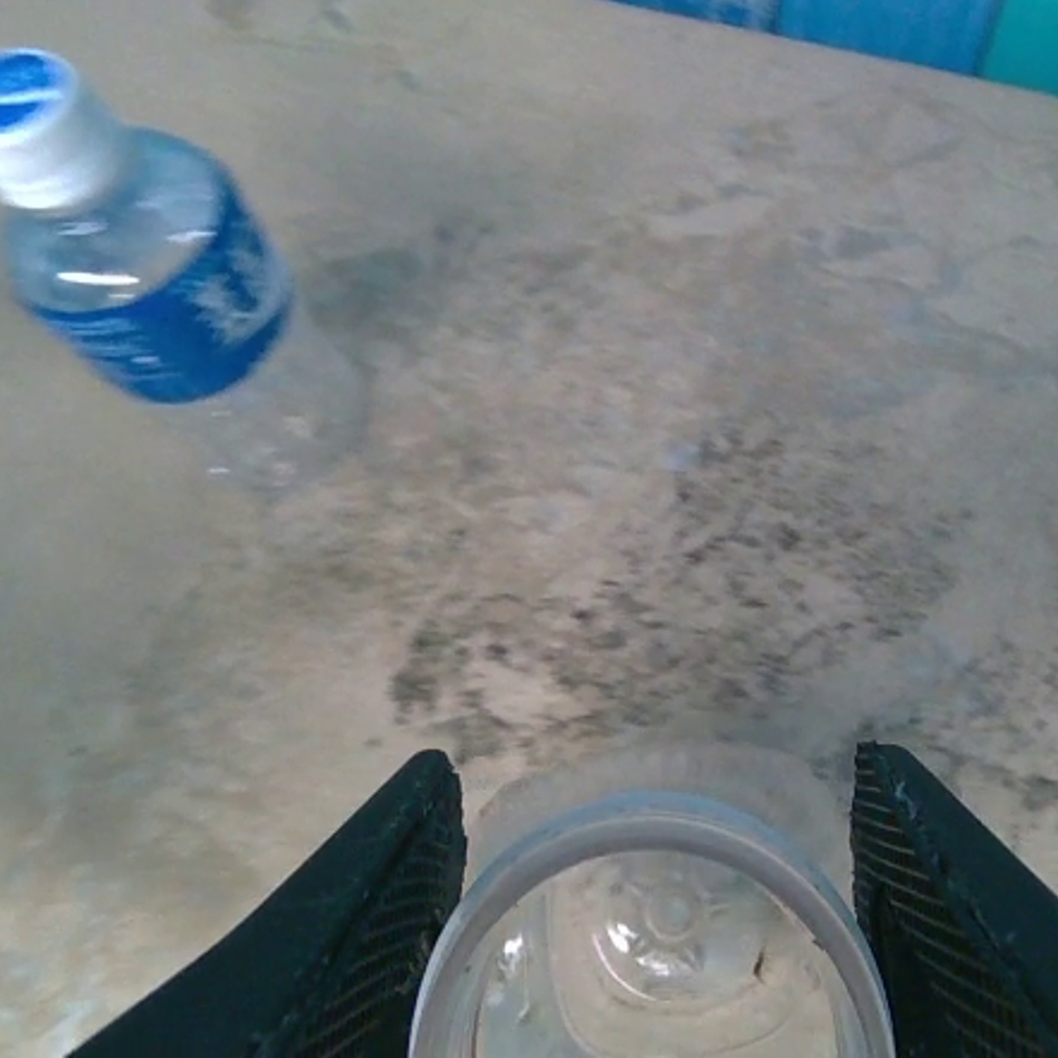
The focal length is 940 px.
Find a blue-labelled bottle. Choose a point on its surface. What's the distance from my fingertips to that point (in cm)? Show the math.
Where the fingertips would meet: pixel (661, 797), depth: about 9.6 cm
Blue-labelled bottle: pixel (149, 274), depth: about 23.6 cm
Forward = object depth - fingertip depth = 23.6 - 9.6 = 14.0 cm
Right of the fingertips: about -12.8 cm
Down from the fingertips: about -8.4 cm
Straight-line distance = sqrt(forward^2 + right^2 + down^2) = sqrt(14.0^2 + (-12.8)^2 + (-8.4)^2) = 20.7 cm
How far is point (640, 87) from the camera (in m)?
0.41
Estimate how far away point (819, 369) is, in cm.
34.6
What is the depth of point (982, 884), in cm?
6.5
